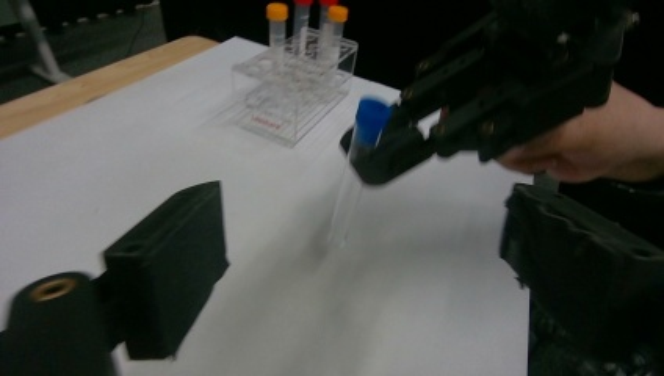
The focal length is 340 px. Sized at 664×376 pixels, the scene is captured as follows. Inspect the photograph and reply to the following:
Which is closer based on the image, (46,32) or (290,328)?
(290,328)

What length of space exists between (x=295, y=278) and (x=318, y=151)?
0.538 ft

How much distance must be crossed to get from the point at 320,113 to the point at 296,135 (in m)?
0.06

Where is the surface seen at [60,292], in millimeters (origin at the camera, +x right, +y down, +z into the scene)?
(-49, 19, 61)

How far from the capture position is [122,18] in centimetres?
208.5

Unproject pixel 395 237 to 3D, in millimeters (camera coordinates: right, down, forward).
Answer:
(57, 44, 307)

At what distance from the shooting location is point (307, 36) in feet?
1.44

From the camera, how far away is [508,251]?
3.36 inches

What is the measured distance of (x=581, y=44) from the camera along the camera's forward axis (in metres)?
0.15

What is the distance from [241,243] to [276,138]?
15.0 centimetres

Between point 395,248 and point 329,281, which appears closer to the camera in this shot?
point 329,281

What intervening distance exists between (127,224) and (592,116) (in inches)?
13.03

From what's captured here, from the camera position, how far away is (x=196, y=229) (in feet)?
0.27

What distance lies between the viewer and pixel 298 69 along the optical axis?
0.37 m

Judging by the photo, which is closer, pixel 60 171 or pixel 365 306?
pixel 365 306

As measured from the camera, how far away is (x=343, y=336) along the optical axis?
0.775 feet

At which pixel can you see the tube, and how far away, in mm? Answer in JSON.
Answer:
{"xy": [356, 165], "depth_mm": 180}

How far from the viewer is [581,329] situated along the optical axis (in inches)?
2.47
